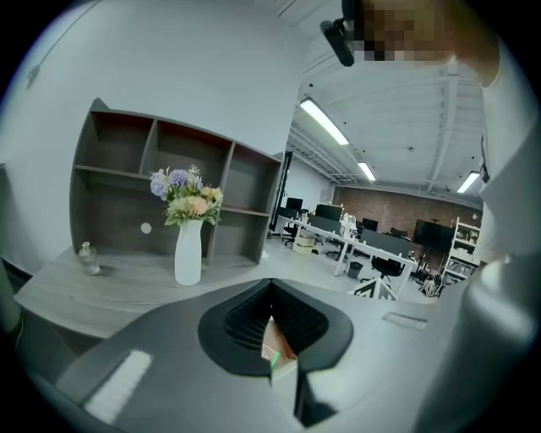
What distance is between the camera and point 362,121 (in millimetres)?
1617

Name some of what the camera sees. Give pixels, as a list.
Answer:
- box (279, 361)

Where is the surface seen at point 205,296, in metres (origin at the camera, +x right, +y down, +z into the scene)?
(-0.042, 0.054, 0.072)

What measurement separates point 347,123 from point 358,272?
2.818 meters

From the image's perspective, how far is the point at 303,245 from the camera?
2.940 m

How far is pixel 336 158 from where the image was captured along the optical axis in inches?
128.21

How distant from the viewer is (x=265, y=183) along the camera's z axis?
2.235 ft

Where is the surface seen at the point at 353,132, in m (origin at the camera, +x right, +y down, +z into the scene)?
(1.681, -1.668, 1.993)

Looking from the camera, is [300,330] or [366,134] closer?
[300,330]

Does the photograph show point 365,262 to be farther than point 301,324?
Yes

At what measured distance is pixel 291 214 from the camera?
3.242 m

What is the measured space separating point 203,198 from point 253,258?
45.9 cm

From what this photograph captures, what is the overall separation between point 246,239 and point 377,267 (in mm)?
2284

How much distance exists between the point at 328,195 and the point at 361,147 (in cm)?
263.2

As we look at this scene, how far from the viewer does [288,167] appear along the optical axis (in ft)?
10.513

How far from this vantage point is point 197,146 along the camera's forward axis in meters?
0.480

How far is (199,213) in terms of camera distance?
0.328 meters
